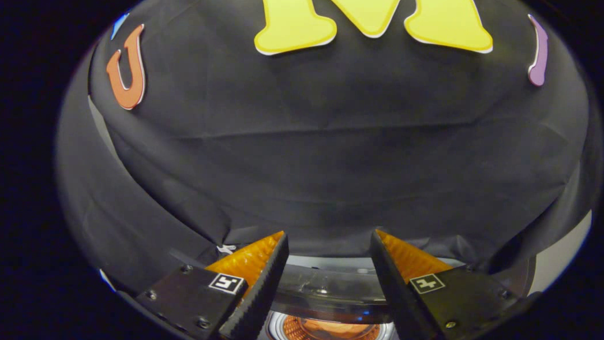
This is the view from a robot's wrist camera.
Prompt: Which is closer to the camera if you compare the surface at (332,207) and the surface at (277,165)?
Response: the surface at (277,165)

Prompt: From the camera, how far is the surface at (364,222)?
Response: about 0.679 m

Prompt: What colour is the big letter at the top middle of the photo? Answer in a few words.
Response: Bright yellow

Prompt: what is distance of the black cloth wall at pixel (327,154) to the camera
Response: about 0.413 m

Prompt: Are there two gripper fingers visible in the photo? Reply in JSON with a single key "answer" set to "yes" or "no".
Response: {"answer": "yes"}

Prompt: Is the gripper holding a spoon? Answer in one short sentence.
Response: No, there is no spoon between the gripper's fingers.

